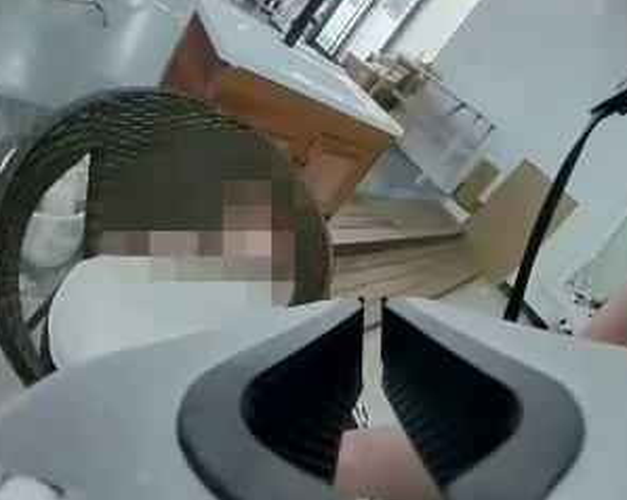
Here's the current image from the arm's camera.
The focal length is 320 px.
- Range to point (316, 45)?
- 454 cm
- Tell me the distance between the camera and point (419, 11).
- 319 cm
- Please tell me the depth of point (354, 164) as seen from the camera.
- 94 cm
- Estimate the camera's range to point (564, 297).
- 219 cm
- What's the distance from my viewpoint to point (392, 255)?
- 178 cm
- Please report the distance between the lens and point (482, 238).
- 264 cm
- How far is point (520, 112) from where the picture was taken?
- 230 cm
